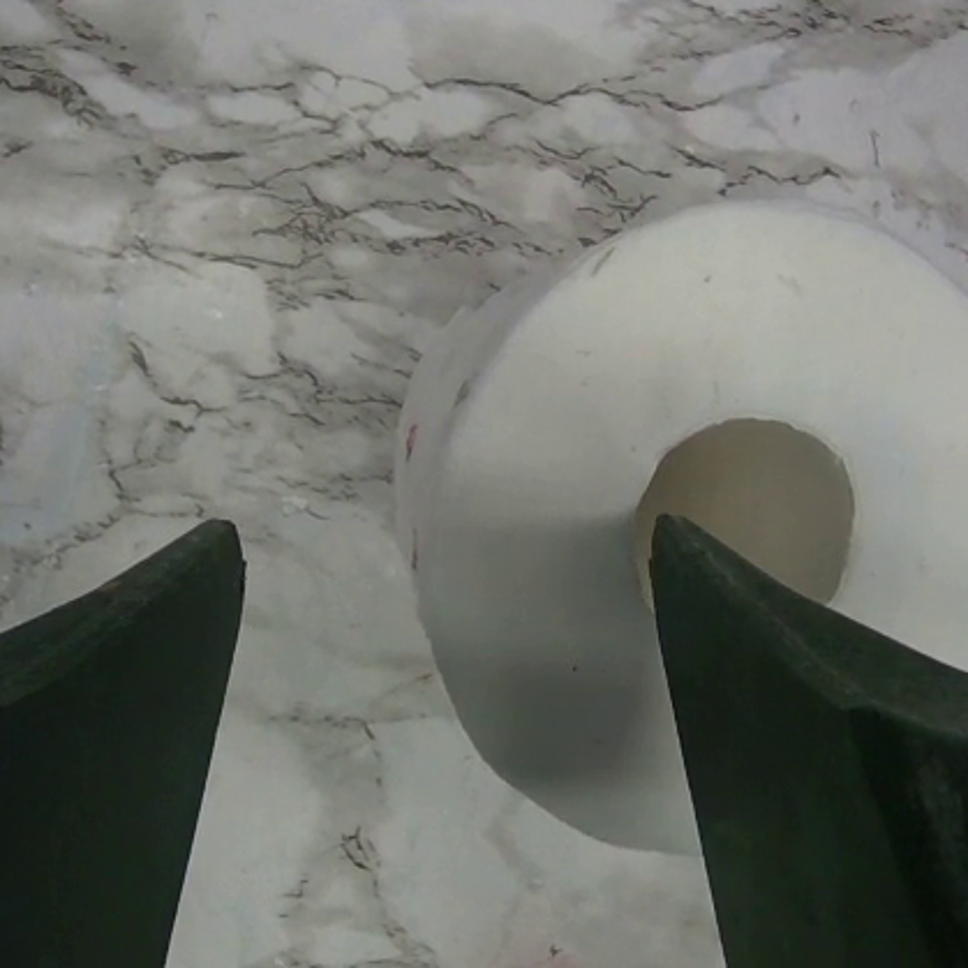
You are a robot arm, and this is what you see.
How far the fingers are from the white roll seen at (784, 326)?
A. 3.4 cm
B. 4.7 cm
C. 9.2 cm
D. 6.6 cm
D
